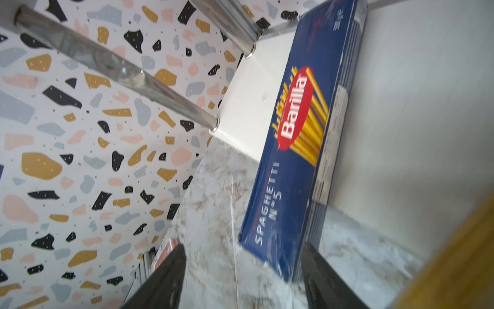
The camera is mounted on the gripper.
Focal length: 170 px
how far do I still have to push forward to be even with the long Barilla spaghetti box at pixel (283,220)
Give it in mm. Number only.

39

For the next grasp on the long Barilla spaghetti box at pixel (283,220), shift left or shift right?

right

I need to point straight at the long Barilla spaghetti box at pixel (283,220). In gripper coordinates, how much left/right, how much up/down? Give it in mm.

right: 34, down: 20

